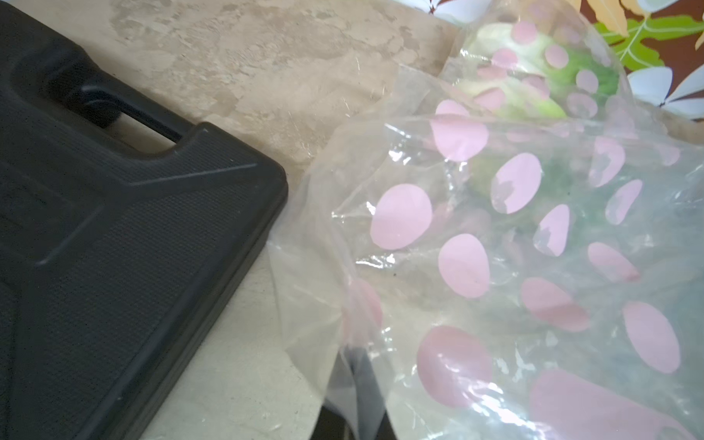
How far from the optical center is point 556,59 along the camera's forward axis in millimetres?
269

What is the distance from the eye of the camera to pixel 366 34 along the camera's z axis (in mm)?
350

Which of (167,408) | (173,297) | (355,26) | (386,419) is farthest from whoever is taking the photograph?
(355,26)

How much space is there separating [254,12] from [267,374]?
0.370m

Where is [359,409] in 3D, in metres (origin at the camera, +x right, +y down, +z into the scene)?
(0.002, 0.046, 0.067)

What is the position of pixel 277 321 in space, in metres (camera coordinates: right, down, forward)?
(-0.056, 0.072, 0.198)

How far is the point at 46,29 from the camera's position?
0.172 metres

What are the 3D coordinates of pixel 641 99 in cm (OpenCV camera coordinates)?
(57.2, -22.4, 50.3)

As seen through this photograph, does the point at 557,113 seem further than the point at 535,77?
No

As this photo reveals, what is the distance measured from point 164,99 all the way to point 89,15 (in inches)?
4.88

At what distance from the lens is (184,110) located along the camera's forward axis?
245 millimetres

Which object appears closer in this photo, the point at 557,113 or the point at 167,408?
the point at 167,408

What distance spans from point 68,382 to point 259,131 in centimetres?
20.7

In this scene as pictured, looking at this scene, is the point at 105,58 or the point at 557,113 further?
the point at 105,58

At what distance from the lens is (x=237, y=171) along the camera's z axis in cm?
16.6

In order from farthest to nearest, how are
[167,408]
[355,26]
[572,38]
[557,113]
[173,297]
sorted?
[355,26]
[572,38]
[557,113]
[167,408]
[173,297]

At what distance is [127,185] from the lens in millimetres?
147

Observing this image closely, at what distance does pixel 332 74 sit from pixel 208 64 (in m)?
0.133

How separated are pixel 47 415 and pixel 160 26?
0.326 meters

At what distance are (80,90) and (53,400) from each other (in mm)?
185

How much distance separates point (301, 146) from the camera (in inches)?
10.24

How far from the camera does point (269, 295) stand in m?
0.203

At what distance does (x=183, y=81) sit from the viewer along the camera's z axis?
257mm
